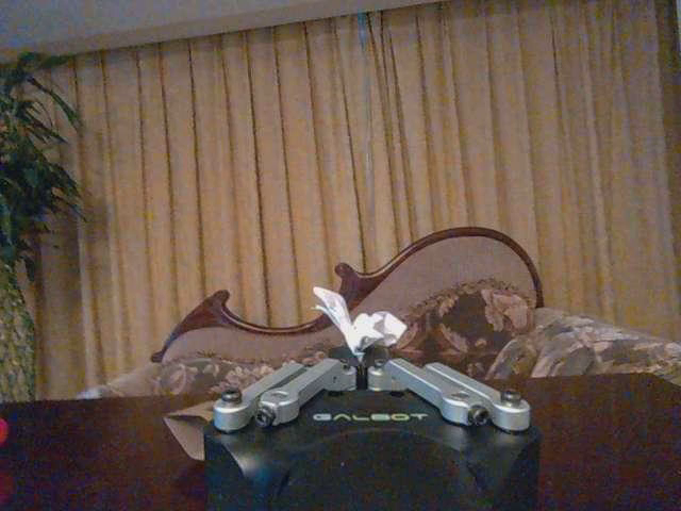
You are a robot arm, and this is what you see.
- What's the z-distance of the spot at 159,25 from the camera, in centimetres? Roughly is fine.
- 214 cm
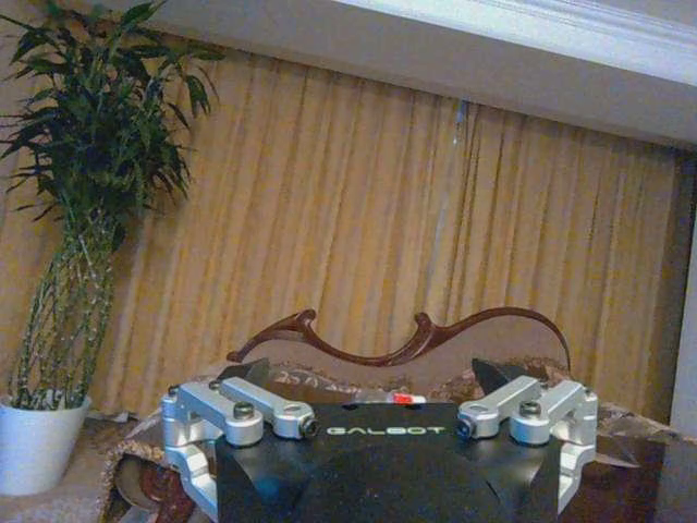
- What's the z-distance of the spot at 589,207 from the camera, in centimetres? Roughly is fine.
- 280 cm
